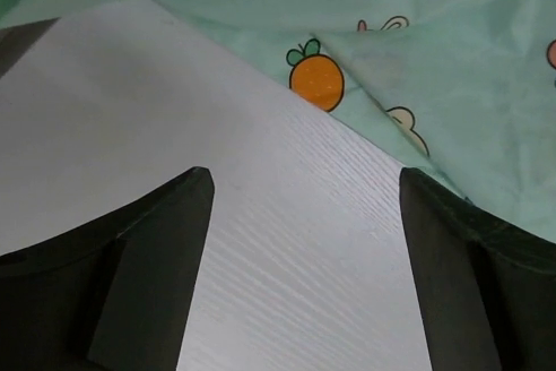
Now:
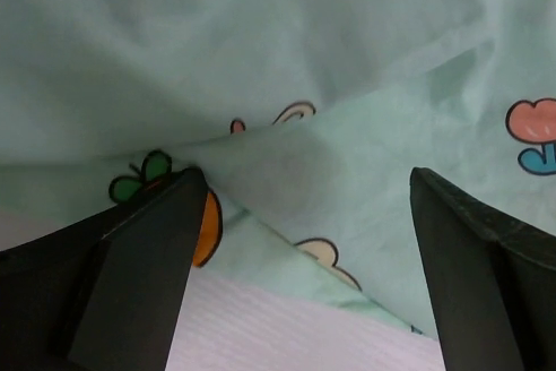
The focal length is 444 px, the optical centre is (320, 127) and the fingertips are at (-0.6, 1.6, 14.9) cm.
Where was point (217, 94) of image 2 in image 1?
[351, 7]
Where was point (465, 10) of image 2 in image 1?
out of view
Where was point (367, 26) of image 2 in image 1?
out of view
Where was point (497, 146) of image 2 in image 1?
[539, 72]
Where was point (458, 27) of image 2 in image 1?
out of view
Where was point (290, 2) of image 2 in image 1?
out of view
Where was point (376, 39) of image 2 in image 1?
out of view
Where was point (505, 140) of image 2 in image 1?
[546, 68]
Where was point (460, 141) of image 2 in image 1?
[511, 66]
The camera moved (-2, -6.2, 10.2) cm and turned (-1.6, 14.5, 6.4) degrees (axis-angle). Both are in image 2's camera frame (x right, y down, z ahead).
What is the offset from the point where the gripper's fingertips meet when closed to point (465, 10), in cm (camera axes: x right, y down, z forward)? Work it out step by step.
Match in image 1: out of view, so can't triangulate
Depth ~ 14.7 cm
Right of the camera = (x - centre x) * depth / focal length = (465 - 320) * 14.7 / 444 = 4.8 cm
Down from the camera = (y - centre y) * depth / focal length = (10 - 127) * 14.7 / 444 = -3.9 cm
From the fingertips = (right, down, depth) - fingertips = (4.8, -3.9, 14.7) - (-0.6, 1.6, 14.9) = (5.4, -5.5, -0.2) cm
Is that point where the fingertips would close? no
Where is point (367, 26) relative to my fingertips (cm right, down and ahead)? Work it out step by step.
Match in image 1: out of view, so can't triangulate
Depth ~ 13.8 cm
Right of the camera = (x - centre x) * depth / focal length = (367 - 320) * 13.8 / 444 = 1.5 cm
Down from the camera = (y - centre y) * depth / focal length = (26 - 127) * 13.8 / 444 = -3.1 cm
From the fingertips = (right, down, depth) - fingertips = (1.5, -3.1, 13.8) - (-0.6, 1.6, 14.9) = (2.1, -4.7, -1.1) cm
Is that point where the fingertips would close? no
